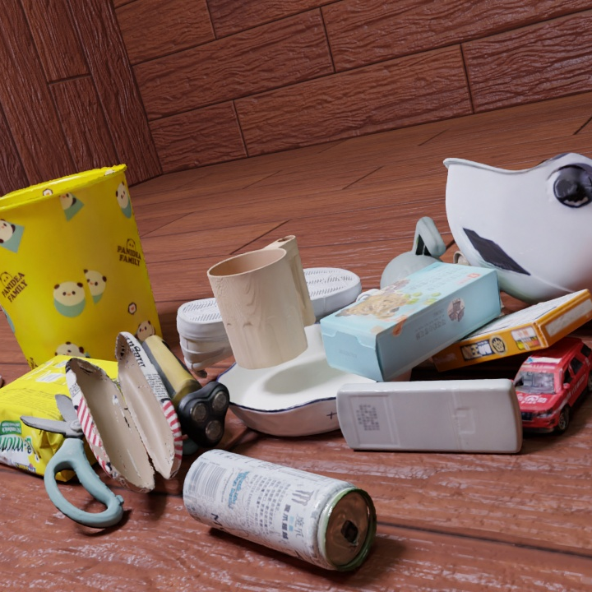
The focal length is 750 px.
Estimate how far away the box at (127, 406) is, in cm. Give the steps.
Edges: (81, 358), (148, 492)
Real span ≈ 13.4 cm
Span in pixels = √((148 - 81)² + (492 - 358)²) = 150 px
Distance = focal length · real span / span in pixels = 750 · 13.4 / 150 = 67.0 cm
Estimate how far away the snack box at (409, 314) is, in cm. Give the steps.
Edges: (327, 362), (497, 278)
Real span ≈ 17.9 cm
Span in pixels = √((497 - 327)² + (362 - 278)²) = 190 px
Distance = focal length · real span / span in pixels = 750 · 17.9 / 190 = 70.7 cm
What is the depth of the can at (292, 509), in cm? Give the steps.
Edges: (187, 473), (372, 540)
Real span ≈ 14.2 cm
Span in pixels = √((372 - 187)² + (540 - 473)²) = 197 px
Distance = focal length · real span / span in pixels = 750 · 14.2 / 197 = 54.1 cm
